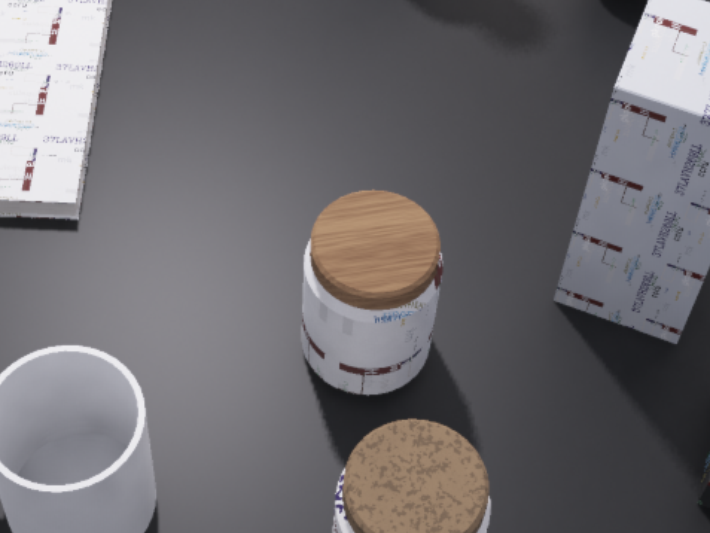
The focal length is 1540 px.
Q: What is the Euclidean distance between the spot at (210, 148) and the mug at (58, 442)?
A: It's about 20.6 centimeters.
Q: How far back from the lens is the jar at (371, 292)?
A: 73.8 centimeters.
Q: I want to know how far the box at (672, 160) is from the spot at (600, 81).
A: Around 22.9 centimeters.
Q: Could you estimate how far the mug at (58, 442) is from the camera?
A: I'd say 79.2 centimeters.
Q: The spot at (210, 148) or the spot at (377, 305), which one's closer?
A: The spot at (377, 305) is the nearer one.
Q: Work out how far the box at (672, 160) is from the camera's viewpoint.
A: 72.7 centimeters from the camera.
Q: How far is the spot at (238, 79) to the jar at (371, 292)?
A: Close to 24.6 centimeters.
